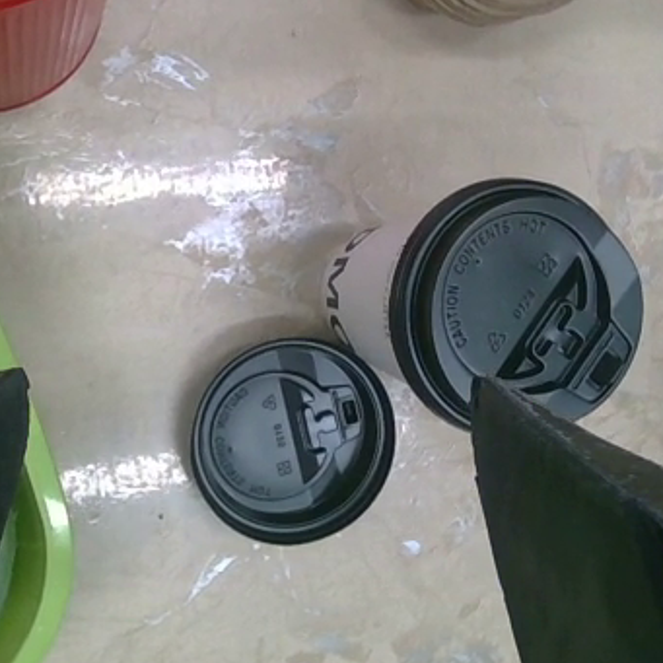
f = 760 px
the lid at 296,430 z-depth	34.4 centimetres
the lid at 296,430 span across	9.0 centimetres
